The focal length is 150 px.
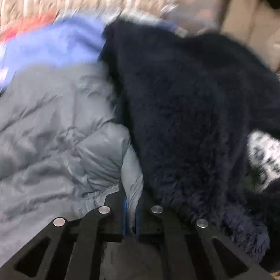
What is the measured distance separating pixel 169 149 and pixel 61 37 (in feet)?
1.46

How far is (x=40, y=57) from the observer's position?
0.972 feet

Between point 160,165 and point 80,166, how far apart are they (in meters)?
0.09

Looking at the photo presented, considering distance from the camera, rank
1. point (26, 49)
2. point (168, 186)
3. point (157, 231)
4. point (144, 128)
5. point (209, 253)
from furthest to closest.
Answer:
point (26, 49) → point (144, 128) → point (168, 186) → point (157, 231) → point (209, 253)

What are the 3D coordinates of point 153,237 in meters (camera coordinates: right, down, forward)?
(0.008, 0.049, 0.062)

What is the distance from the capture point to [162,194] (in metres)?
0.09

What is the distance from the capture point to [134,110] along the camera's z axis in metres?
0.12

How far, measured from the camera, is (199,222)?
0.06 meters

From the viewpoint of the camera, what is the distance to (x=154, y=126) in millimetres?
109

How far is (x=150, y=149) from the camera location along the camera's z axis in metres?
0.11

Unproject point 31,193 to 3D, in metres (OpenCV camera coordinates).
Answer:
(-0.125, 0.061, 0.126)

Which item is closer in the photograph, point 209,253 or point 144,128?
point 209,253

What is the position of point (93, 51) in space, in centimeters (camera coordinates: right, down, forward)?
(-12.0, -23.8, 32.3)

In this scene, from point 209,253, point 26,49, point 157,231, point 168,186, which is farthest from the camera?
point 26,49

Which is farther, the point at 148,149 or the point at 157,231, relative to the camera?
the point at 148,149

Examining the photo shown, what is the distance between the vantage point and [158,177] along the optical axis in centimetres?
9.7

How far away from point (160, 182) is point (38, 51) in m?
0.47

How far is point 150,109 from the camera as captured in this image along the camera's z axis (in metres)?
0.12

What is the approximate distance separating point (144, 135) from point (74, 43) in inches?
15.08

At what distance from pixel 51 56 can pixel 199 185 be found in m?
0.46

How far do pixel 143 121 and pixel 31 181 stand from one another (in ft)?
0.48

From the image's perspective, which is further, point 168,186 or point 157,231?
point 168,186

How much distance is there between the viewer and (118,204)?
0.263 feet
